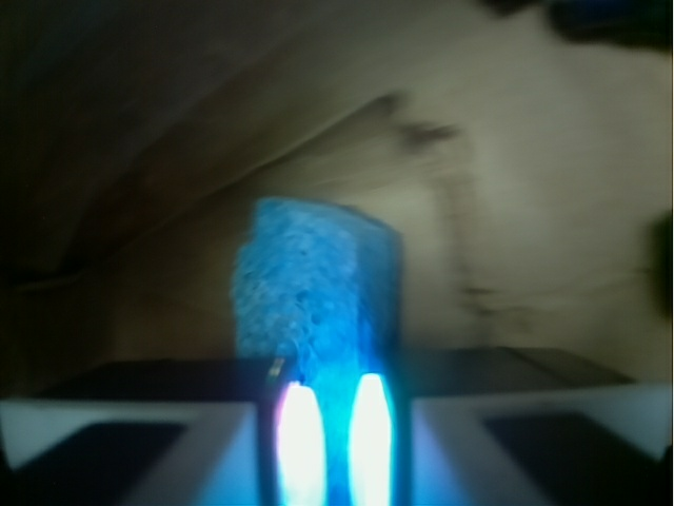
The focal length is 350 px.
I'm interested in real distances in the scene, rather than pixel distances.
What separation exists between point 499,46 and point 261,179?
0.065m

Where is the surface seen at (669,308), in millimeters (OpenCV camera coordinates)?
(76, 11, 68)

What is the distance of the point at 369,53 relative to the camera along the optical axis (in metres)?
0.080

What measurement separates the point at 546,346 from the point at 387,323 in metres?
0.037

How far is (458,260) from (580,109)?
0.044 metres

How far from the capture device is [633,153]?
0.071 metres

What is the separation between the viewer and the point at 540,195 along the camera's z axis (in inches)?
2.96

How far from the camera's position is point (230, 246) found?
0.090 metres

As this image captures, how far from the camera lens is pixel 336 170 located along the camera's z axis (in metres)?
0.084

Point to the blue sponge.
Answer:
(316, 279)

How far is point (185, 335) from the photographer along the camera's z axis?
0.301 feet

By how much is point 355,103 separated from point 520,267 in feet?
0.176

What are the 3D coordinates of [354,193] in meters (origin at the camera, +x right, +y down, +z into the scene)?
(0.008, -0.015, 0.083)

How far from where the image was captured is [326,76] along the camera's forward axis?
81 millimetres

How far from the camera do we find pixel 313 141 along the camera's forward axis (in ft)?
0.277
